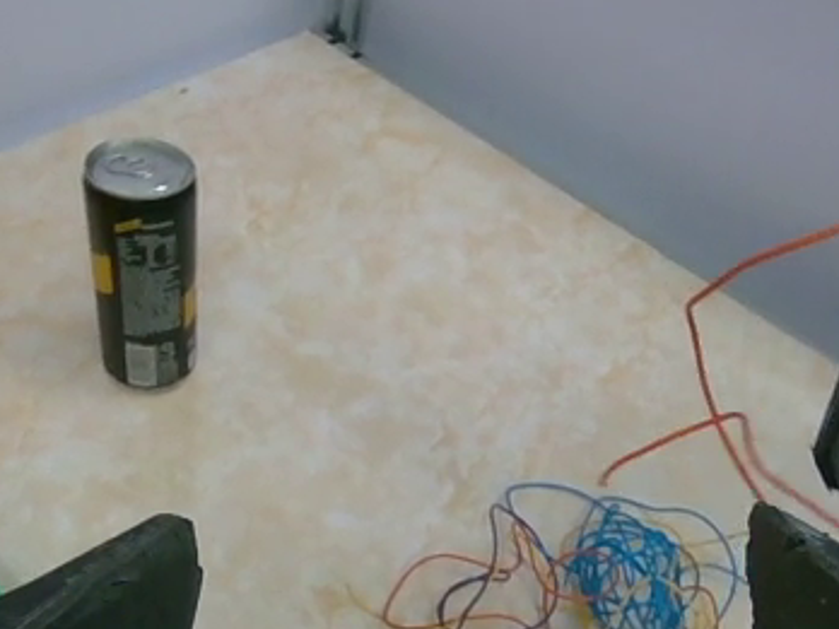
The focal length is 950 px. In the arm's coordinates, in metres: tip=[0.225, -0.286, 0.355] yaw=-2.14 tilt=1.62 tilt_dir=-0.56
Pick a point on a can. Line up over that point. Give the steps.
Can: at (141, 181)
Going straight down, the gripper lands: below the picture
Error right in the picture ≈ -0.138 m
Error up in the picture ≈ 0.324 m
Picture right, in the arm's axes = (cos(yaw), sin(yaw)) = (cos(-2.14), sin(-2.14)) = (-0.539, -0.842)
Picture up, in the arm's axes = (-sin(yaw), cos(yaw)) = (0.842, -0.539)
Move = error right × picture right + error up × picture up = -0.138 × (-0.539, -0.842) + 0.324 × (0.842, -0.539) = (0.347, -0.058) m
Goal = tip + move = (0.225, -0.286) + (0.347, -0.058) = (0.572, -0.344) m
Length of the move = √(0.347² + (-0.058)²) = 0.352 m
Lined up already (within 0.02 m)? 0.352 ≥ 0.02, so no
